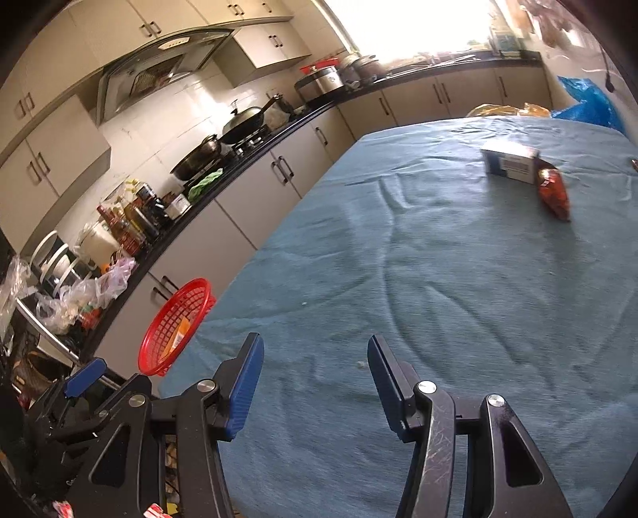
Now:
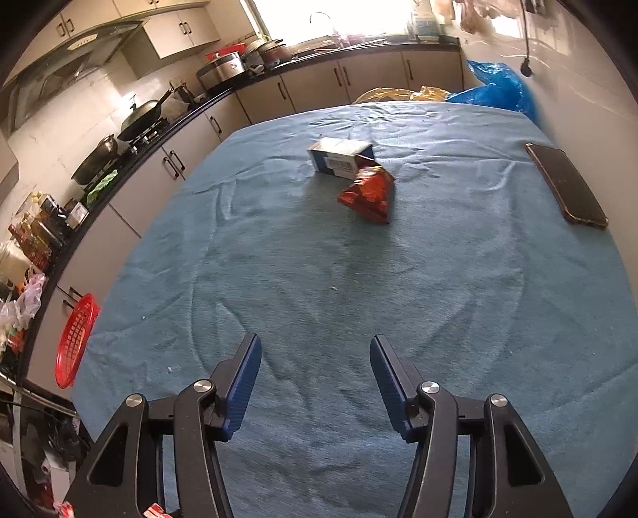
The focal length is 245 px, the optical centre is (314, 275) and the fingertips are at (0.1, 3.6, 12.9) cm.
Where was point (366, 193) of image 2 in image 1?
[558, 191]
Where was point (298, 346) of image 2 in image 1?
[533, 328]
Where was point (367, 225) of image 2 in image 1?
[555, 222]
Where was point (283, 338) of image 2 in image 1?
[517, 321]
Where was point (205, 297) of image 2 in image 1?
[407, 281]
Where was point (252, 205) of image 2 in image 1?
[433, 197]
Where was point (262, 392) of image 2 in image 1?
[503, 380]
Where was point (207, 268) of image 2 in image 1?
[399, 252]
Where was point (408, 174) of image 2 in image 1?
[566, 181]
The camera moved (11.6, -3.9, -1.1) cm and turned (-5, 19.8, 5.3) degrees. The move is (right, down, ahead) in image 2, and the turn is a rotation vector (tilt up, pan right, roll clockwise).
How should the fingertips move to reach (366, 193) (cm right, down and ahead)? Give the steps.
Same point in image 1: (558, 191)
Lens distortion: too large to triangulate
Depth ≈ 20.0 cm
Right of the camera ≈ 4.5 cm
Down from the camera ≈ -7.0 cm
From the fingertips = (right, down, depth) − fingertips = (4.5, -7.0, 20.0) − (0.1, 3.6, 12.9) = (4.4, -10.6, 7.1) cm
Would the fingertips close on that exact spot? no
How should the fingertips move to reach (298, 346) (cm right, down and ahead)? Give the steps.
Same point in image 1: (533, 328)
Lens distortion: too large to triangulate
Depth ≈ 17.2 cm
Right of the camera ≈ -1.2 cm
Down from the camera ≈ 5.2 cm
From the fingertips = (right, down, depth) − fingertips = (-1.2, 5.2, 17.2) − (0.1, 3.6, 12.9) = (-1.3, 1.6, 4.3) cm
Would the fingertips close on that exact spot? no
